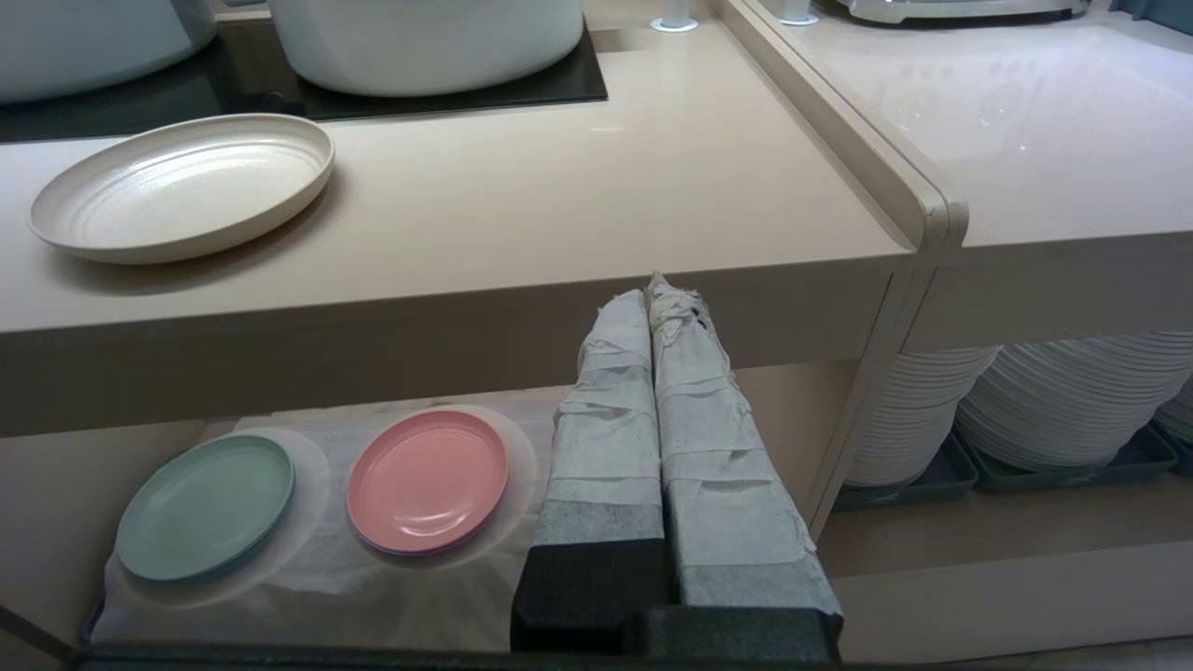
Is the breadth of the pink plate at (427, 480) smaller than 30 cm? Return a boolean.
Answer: True
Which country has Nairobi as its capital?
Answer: Kenya
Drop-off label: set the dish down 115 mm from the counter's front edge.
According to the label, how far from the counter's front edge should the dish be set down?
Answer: 115 mm
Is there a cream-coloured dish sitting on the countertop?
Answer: Yes, there is.
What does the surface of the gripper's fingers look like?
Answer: They are wrapped in overlapping strips of pale, frayed tape.
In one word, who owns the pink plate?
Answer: Unknown; the photo can't show that.
